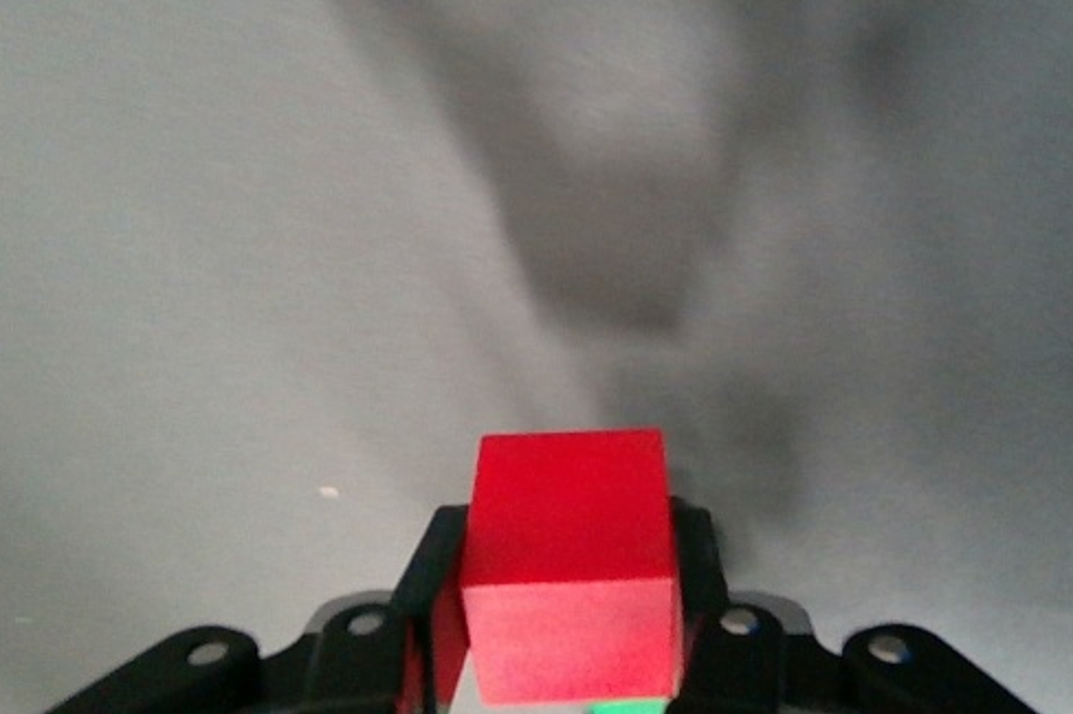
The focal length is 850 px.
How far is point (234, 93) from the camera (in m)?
0.164
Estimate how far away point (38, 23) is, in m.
0.158
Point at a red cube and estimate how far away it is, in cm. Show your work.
Position in the image: (572, 607)
Edges: (563, 432), (576, 702)
Span in the image = sqrt((576 - 563)^2 + (702 - 432)^2) = 270 px
Physical span: about 4.5 cm
Depth = focal length * physical span / span in the image = 850 * 4.5 / 270 = 14.2 cm
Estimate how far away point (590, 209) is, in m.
0.176
